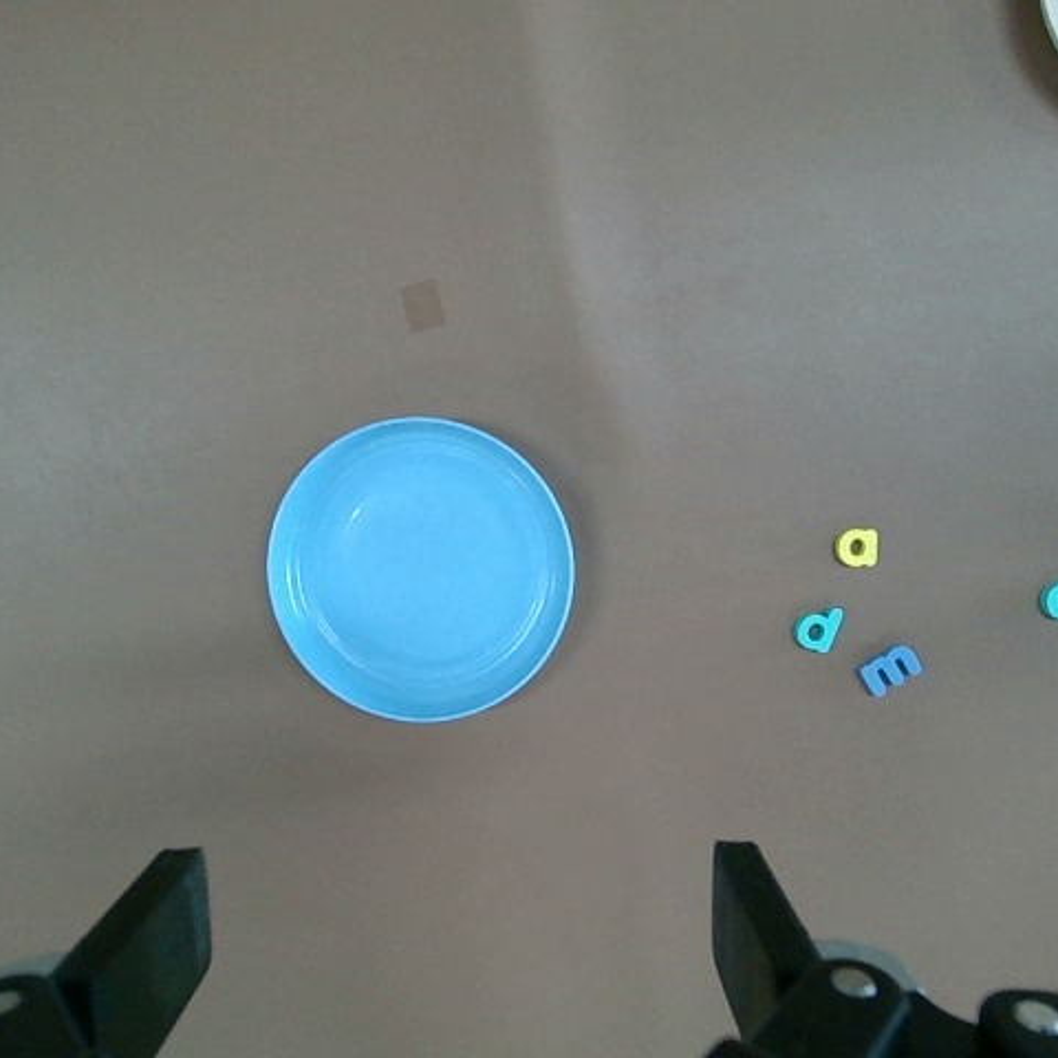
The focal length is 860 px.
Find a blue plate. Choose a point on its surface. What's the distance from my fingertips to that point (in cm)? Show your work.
Where the fingertips would meet: pixel (464, 861), depth ~ 16.4 cm
Blue plate: pixel (419, 569), depth ~ 56.9 cm
Forward = object depth - fingertip depth = 56.9 - 16.4 = 40.5 cm
Right of the fingertips ~ -5.5 cm
Down from the fingertips ~ -4.1 cm
Straight-line distance = sqrt(forward**2 + right**2 + down**2) = sqrt(40.5**2 + (-5.5)**2 + (-4.1)**2) = 41.1 cm
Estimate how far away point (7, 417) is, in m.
0.571
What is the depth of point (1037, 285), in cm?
54.5
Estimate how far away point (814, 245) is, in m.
0.546
